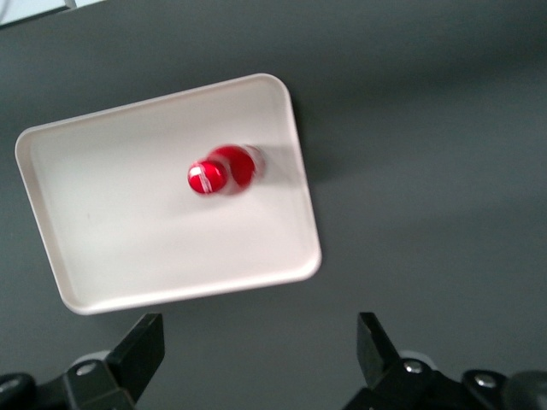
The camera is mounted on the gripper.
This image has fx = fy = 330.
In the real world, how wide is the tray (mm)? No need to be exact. I'd estimate 356 millimeters.
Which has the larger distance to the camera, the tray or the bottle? The farther one is the tray.
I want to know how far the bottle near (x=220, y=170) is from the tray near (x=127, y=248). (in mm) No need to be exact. Looks like 216 millimeters.
